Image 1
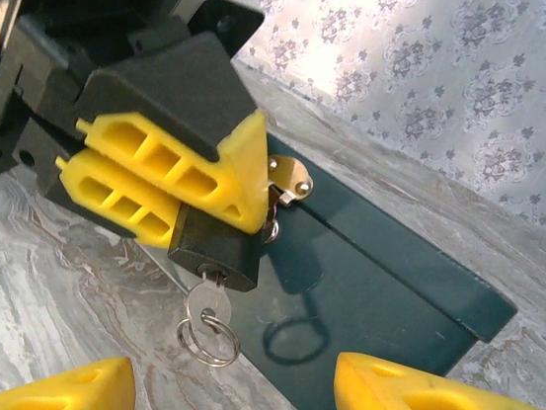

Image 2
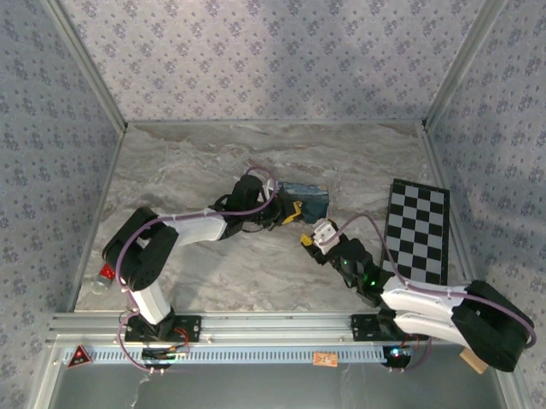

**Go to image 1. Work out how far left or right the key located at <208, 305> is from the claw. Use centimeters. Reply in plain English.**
To be in line with the key located at <208, 305>, the fingertips should slide 0.7 centimeters left.

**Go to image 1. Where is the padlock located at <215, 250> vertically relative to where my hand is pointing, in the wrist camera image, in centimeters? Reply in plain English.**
From the hand camera's perspective, the padlock located at <215, 250> is offset from the gripper centerline by 2.5 centimeters up.

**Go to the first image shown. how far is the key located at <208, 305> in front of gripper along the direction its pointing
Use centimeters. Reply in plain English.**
Along the tool axis, the key located at <208, 305> sits beyond the tool tip by 1.6 centimeters.

